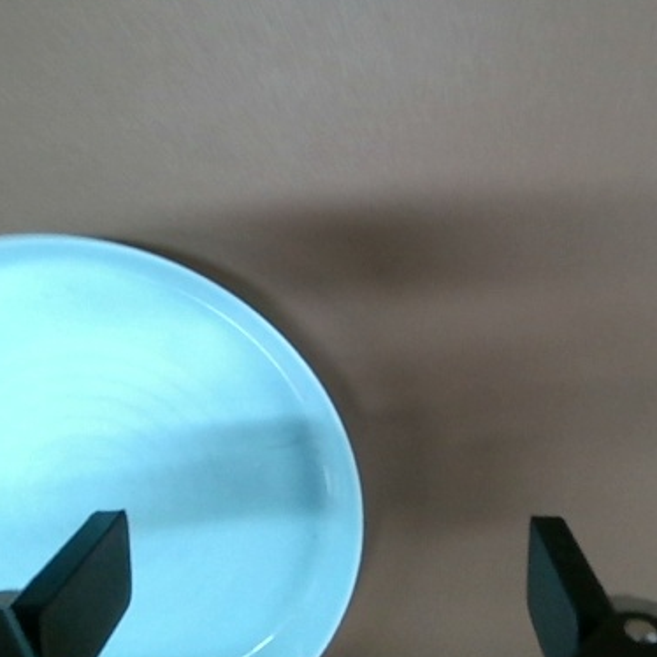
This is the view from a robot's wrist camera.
Does the plate @ (14, 387) lie on the left-hand or right-hand side of the gripper? Answer: Left.
What distance separates the plate @ (14, 387) from the camera? Answer in millimetres. Answer: Its depth is about 219 millimeters.
